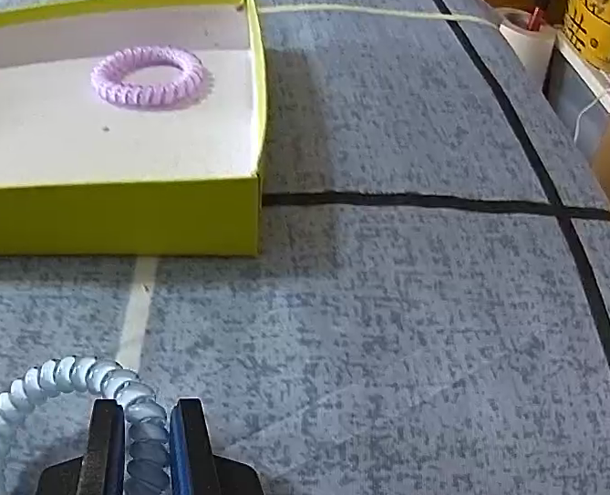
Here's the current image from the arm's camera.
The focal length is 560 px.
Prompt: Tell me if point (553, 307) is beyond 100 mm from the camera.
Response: Yes

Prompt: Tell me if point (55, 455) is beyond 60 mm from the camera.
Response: Yes

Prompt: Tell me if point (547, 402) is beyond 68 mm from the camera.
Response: Yes

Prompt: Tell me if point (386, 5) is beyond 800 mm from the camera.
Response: No

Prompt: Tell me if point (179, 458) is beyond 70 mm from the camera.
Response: Yes

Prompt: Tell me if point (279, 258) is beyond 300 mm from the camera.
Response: No

